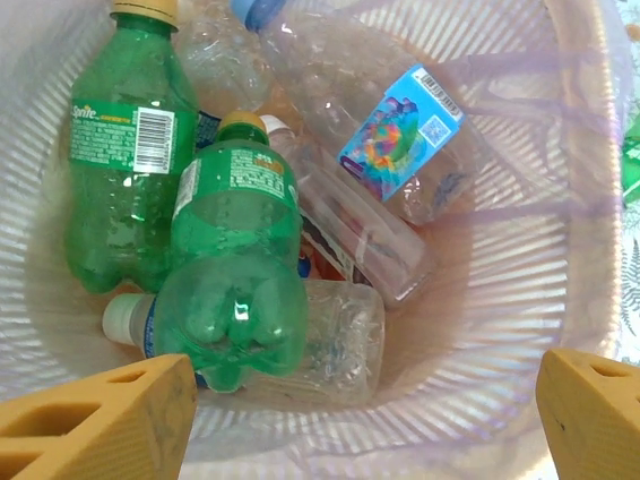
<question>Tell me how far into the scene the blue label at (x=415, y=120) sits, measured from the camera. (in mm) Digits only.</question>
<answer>219</answer>
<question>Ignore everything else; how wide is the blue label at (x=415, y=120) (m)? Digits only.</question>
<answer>0.038</answer>
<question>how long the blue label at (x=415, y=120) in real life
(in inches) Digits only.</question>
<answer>2.7</answer>
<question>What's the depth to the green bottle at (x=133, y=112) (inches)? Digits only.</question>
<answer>8.4</answer>
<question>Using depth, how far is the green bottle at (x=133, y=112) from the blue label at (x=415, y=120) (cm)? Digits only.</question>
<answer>13.7</answer>
